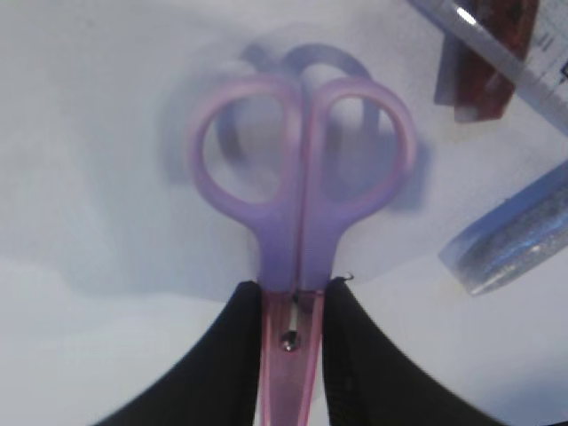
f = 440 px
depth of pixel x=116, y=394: 146 millimeters
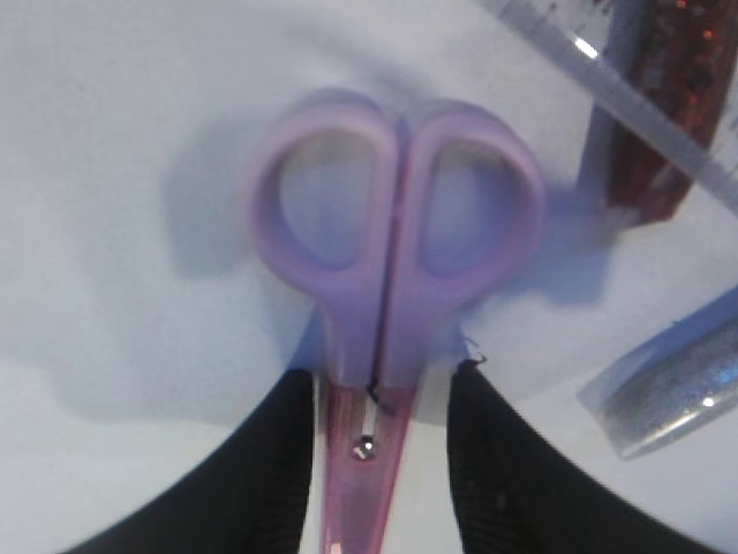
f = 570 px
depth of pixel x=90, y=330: 109 millimeters
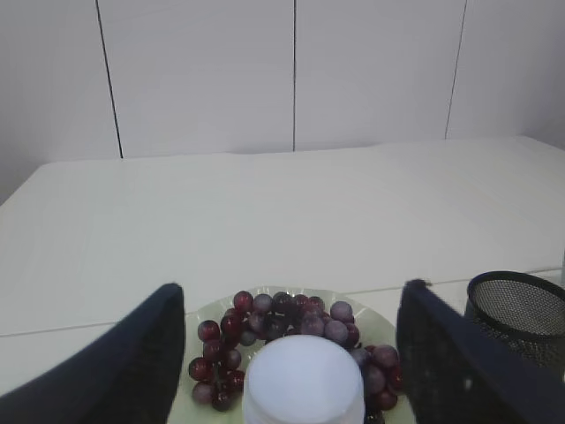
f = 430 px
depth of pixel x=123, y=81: 923 millimeters
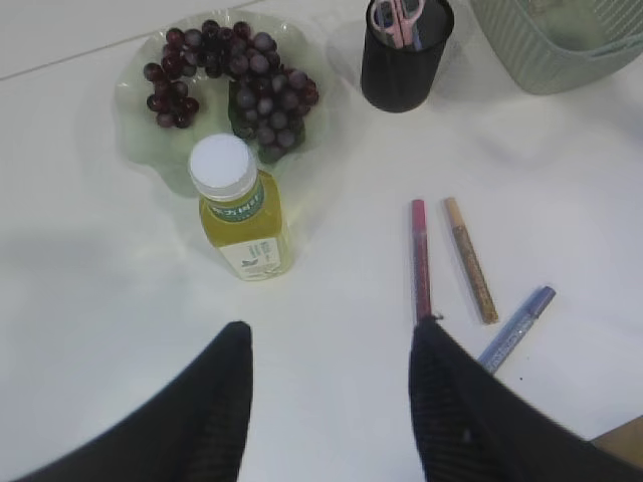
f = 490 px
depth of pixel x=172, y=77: 503 millimeters
